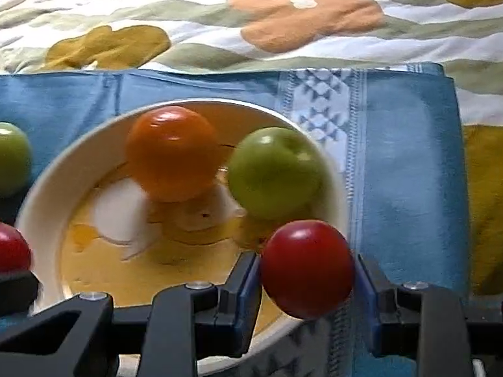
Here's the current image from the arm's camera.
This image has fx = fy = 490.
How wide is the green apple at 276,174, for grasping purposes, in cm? I'd say 5.5 centimetres.
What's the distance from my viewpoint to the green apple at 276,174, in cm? Depth: 27.2 centimetres.
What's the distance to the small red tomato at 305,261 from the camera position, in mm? Somewhere near 131 millimetres.
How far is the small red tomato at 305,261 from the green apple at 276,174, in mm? 143 millimetres
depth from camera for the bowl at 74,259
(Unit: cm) 27.9 centimetres, roughly.
